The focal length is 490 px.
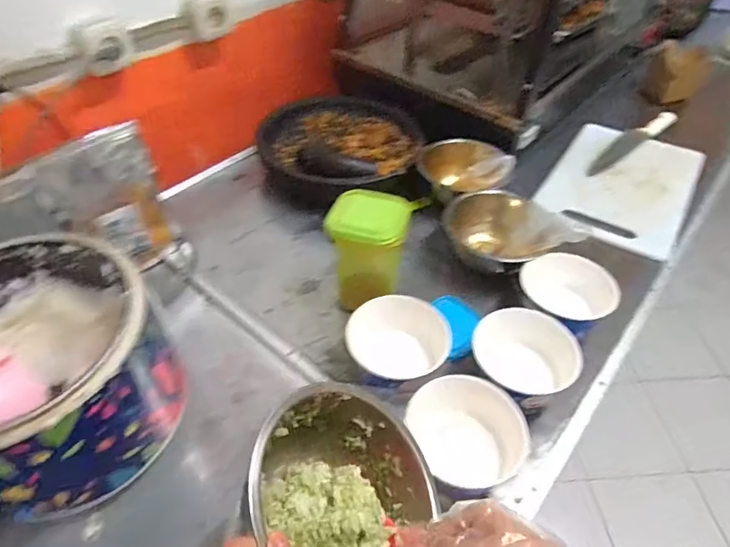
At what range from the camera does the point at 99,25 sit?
2.740ft

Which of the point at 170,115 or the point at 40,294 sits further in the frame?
the point at 170,115

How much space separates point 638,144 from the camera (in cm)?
103.4

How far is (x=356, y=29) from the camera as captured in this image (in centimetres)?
105.6

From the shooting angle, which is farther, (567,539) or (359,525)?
(567,539)

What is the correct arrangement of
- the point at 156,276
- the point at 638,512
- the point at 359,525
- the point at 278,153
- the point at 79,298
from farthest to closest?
1. the point at 638,512
2. the point at 278,153
3. the point at 156,276
4. the point at 79,298
5. the point at 359,525

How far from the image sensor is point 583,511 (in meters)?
1.293

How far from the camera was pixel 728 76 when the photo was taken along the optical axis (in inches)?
46.26

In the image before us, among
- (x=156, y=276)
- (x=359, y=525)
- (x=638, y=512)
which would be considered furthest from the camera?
(x=638, y=512)

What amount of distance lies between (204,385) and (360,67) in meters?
0.784

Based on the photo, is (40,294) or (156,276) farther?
(156,276)

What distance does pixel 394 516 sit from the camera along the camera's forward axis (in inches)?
16.38

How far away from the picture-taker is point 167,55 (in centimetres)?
100.2

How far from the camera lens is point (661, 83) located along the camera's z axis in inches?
48.64

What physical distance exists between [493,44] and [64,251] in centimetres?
78.1

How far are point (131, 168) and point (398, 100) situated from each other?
0.599m

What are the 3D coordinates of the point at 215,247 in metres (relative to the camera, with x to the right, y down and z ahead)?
(-0.249, -0.043, 0.810)

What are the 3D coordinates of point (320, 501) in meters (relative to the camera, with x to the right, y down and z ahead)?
(-0.032, 0.163, 0.345)

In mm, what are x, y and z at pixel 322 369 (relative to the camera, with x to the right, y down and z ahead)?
(-57, 130, 655)

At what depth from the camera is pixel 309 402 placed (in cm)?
39.1

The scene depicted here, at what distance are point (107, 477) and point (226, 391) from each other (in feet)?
0.547

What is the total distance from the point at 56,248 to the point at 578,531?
54.38 inches

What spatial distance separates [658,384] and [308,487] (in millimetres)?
1502
